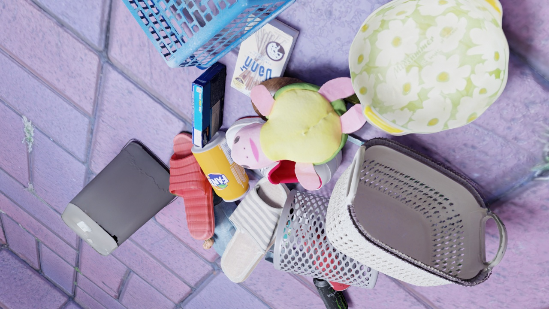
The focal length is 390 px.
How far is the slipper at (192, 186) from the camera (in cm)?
87.5
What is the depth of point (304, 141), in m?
0.58
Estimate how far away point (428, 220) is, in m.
0.54
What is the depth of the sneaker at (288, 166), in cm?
72.9
